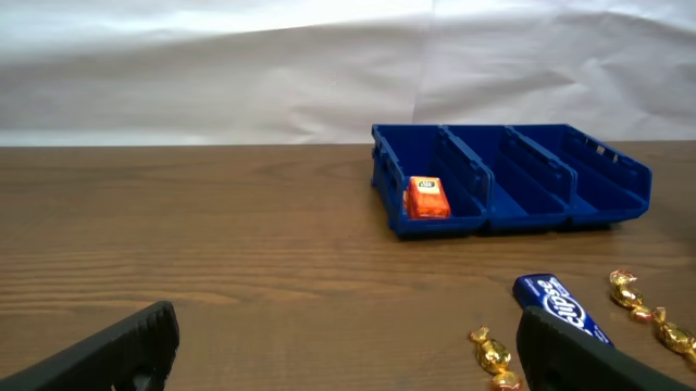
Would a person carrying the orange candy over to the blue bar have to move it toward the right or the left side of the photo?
Right.
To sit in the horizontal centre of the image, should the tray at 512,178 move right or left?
Left.
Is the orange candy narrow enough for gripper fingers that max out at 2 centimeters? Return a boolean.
False
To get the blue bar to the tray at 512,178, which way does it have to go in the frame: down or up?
Up.
